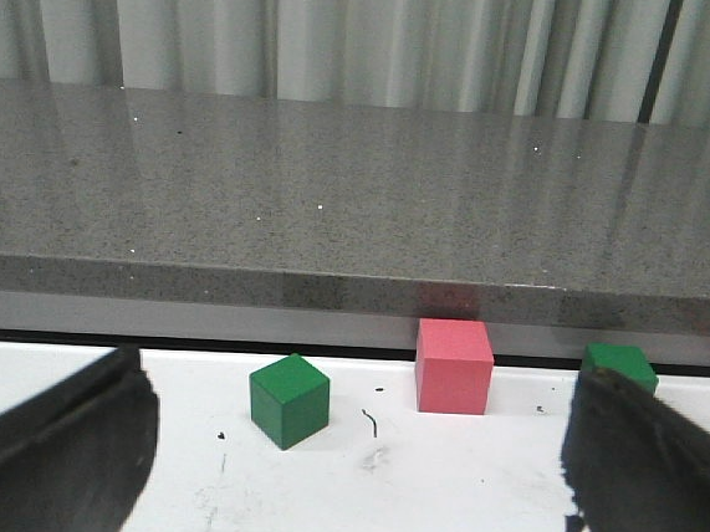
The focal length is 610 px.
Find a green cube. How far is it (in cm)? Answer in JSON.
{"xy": [287, 400], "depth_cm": 47.9}
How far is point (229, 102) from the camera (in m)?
1.073
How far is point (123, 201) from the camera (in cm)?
67.7
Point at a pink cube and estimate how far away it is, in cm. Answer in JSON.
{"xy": [455, 366], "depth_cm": 52.3}
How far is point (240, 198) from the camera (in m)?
0.708
